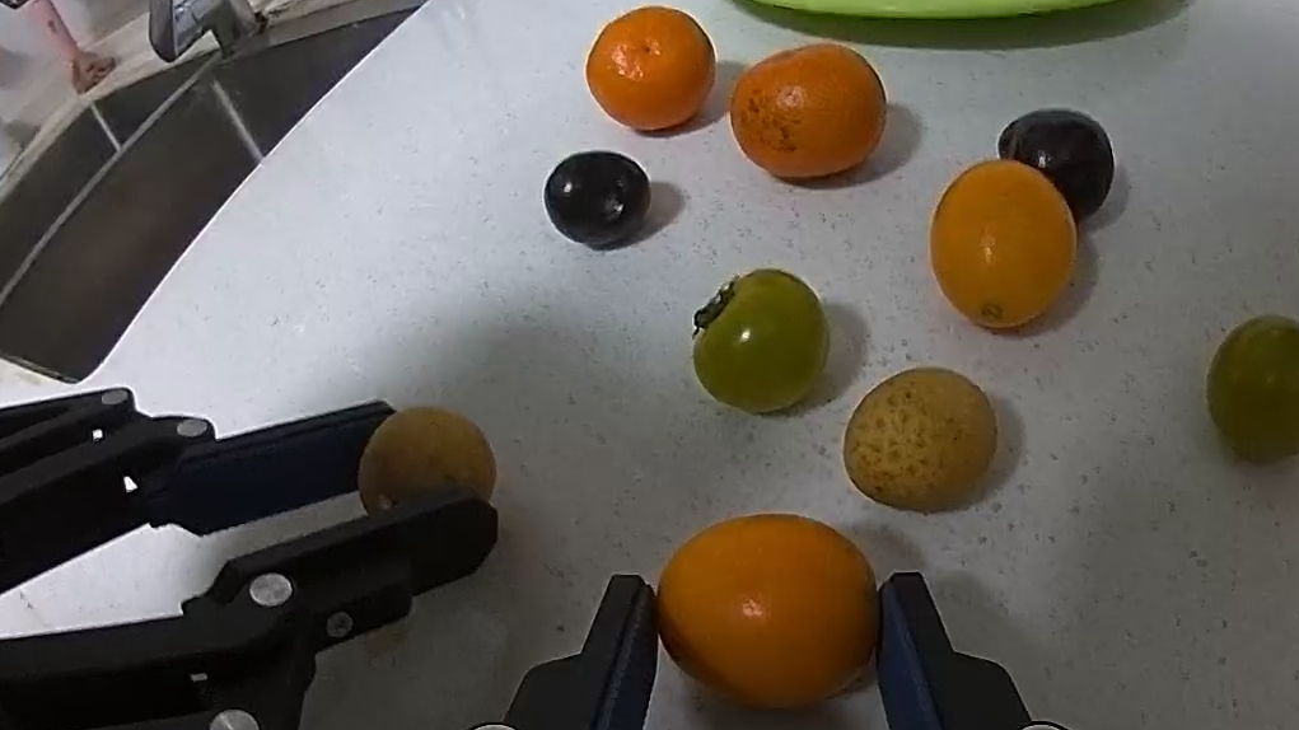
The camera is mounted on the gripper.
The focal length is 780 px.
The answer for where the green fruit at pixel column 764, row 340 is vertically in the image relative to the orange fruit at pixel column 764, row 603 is up.
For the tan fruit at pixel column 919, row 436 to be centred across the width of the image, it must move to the left.
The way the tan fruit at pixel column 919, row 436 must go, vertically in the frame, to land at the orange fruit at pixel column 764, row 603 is down.
